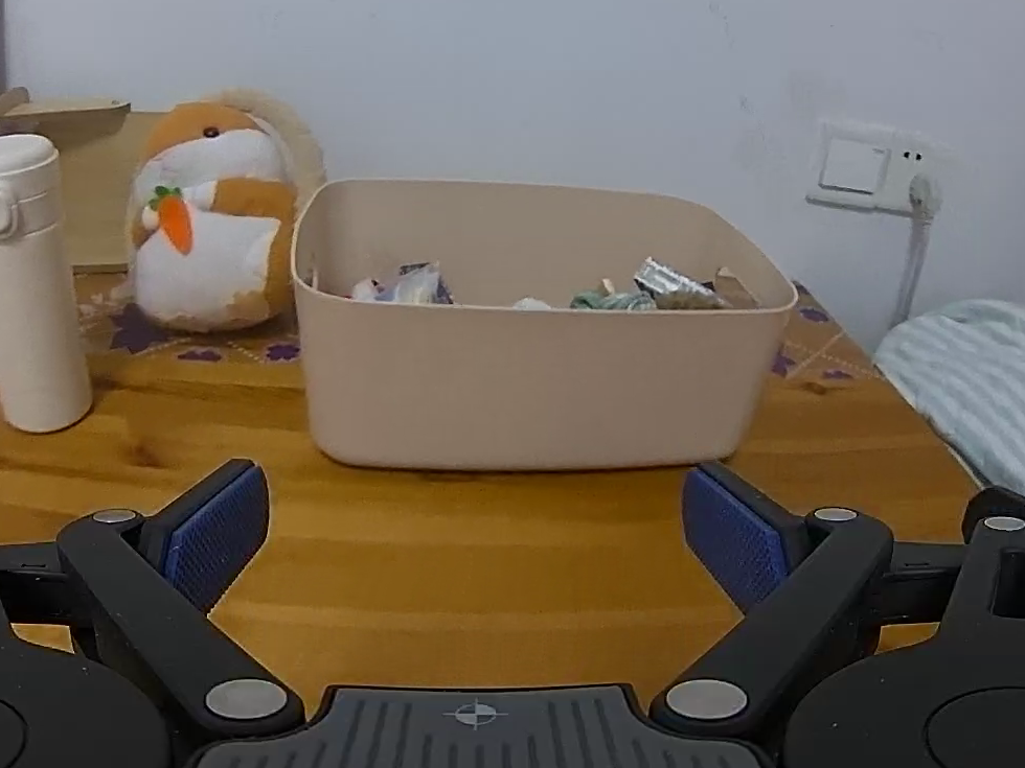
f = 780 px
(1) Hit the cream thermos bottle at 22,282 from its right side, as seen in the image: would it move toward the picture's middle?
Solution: No
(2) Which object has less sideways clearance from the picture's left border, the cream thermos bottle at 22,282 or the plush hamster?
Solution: The cream thermos bottle
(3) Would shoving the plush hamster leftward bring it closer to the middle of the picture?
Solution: No
